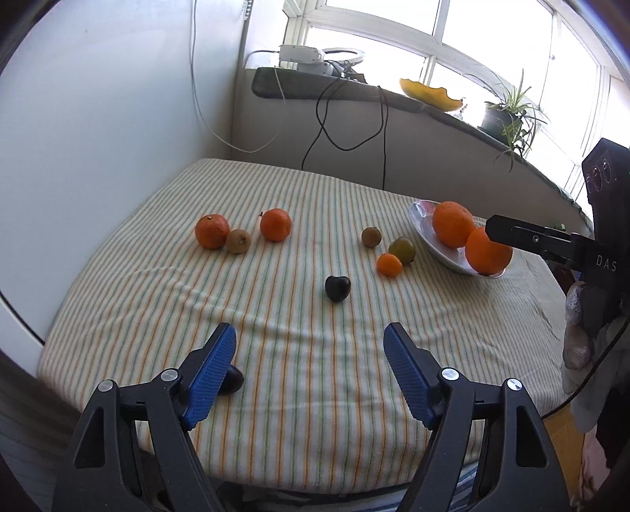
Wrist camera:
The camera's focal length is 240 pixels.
- Would getting the yellow dish at (434, 97) to the striped cloth at (318, 418) involve moving it closer to the camera or farther from the camera?
- closer
- The gripper's maximum opening is 10mm. Is the dark fruit at (338, 286) narrow enough to go between the fingers? (yes/no)
- no
- right or left: to end up in the horizontal centre of the frame, which way does the yellow dish at (434, 97) move?
- left
- In this wrist-camera shot, is the striped cloth at (318, 418) to the right or the left of the yellow dish at (434, 97)?
- left
